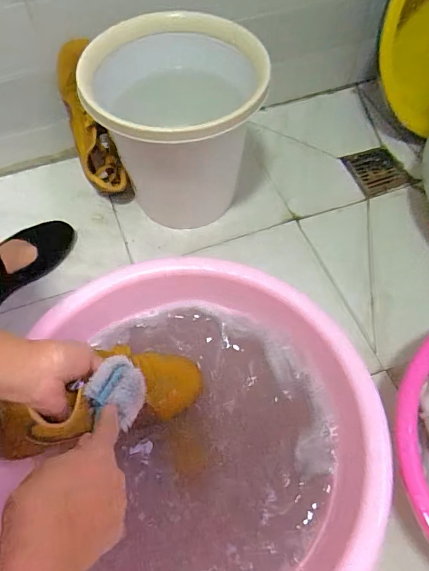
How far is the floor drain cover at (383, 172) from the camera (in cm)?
80.9
